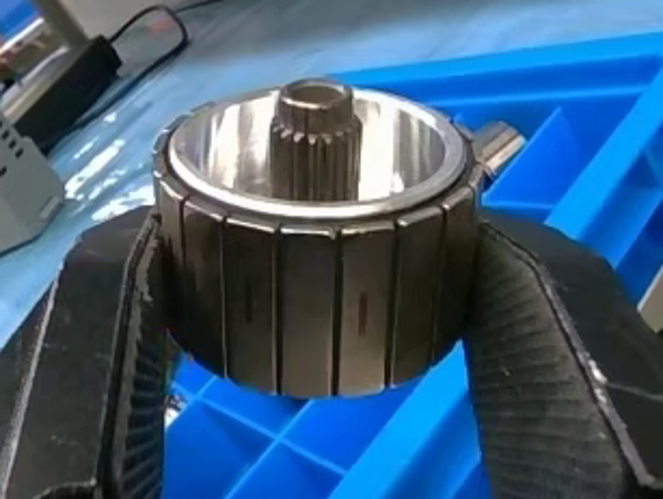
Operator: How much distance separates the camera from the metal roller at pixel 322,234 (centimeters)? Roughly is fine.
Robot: 8 centimeters.
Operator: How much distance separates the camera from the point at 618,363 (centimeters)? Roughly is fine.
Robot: 7 centimeters.
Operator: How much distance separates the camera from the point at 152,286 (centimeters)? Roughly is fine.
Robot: 8 centimeters.
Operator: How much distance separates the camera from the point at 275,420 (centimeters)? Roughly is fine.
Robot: 30 centimeters.
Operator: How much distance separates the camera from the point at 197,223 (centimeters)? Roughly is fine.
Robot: 8 centimeters.
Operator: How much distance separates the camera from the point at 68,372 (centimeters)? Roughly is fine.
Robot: 7 centimeters.
